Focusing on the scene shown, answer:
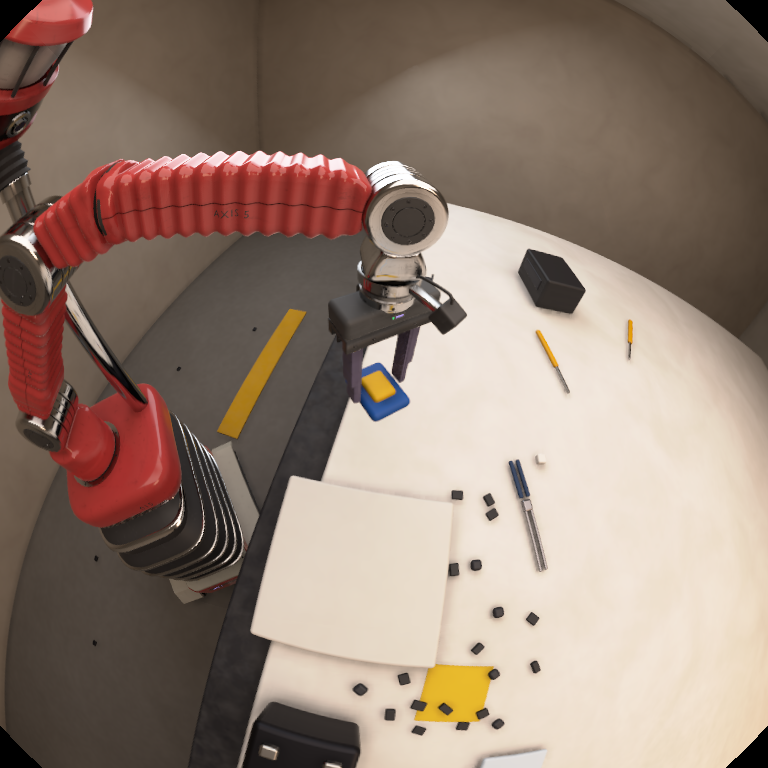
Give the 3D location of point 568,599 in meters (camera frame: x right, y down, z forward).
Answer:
(0.425, 0.496, 0.501)

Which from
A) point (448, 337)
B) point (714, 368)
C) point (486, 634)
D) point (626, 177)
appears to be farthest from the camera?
point (626, 177)

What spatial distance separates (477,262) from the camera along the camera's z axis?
127.6 cm

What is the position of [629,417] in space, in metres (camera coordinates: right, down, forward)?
(0.851, 0.116, 0.834)

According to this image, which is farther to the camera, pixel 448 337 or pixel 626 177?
pixel 626 177

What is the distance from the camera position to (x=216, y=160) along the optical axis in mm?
177

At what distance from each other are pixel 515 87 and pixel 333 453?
293.2 centimetres

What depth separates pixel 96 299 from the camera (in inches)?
50.37

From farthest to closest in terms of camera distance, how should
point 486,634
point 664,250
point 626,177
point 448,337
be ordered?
1. point 664,250
2. point 626,177
3. point 448,337
4. point 486,634

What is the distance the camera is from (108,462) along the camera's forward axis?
1.576ft

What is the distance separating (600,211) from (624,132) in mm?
859

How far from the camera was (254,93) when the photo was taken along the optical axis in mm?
1818

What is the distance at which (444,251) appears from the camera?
1.300 metres

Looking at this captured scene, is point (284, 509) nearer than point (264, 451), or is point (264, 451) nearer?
point (284, 509)

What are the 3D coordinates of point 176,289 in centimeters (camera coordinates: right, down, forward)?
(-167.9, -76.5, 203.7)

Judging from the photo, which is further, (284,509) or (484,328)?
(484,328)

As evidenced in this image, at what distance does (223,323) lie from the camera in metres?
1.929

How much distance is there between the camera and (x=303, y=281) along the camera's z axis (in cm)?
226.7

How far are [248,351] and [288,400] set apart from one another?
47.4 cm

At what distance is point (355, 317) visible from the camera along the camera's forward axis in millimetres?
311

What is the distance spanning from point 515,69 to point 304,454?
9.913 ft

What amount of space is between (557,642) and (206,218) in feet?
3.000

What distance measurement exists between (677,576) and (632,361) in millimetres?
869
